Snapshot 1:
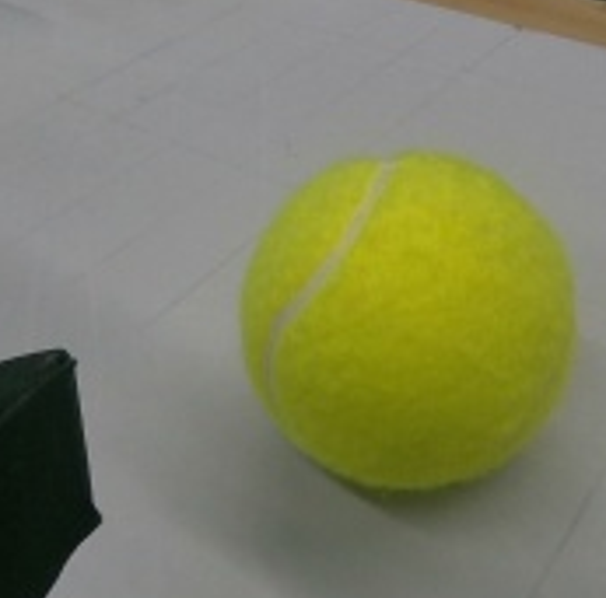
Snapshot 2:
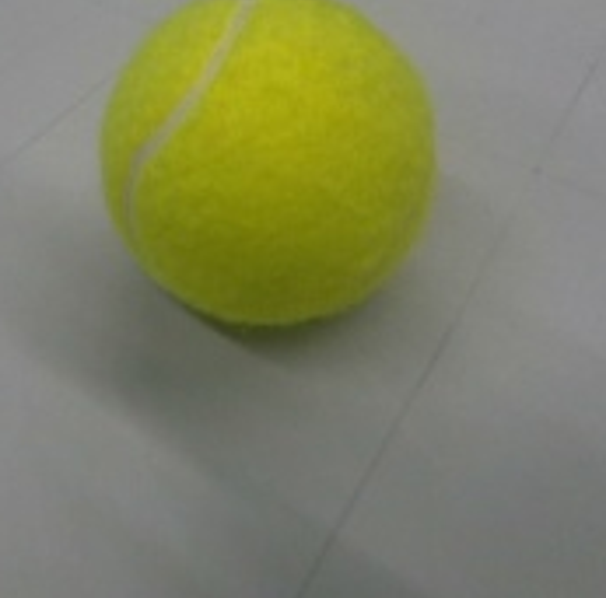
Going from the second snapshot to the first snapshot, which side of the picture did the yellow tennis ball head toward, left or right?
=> right
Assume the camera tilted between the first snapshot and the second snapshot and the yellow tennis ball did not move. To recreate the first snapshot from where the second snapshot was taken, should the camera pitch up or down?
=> up
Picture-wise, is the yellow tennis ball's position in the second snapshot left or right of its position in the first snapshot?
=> left
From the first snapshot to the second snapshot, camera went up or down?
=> down
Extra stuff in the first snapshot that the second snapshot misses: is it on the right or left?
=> left
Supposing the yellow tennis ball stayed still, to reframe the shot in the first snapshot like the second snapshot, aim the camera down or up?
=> down
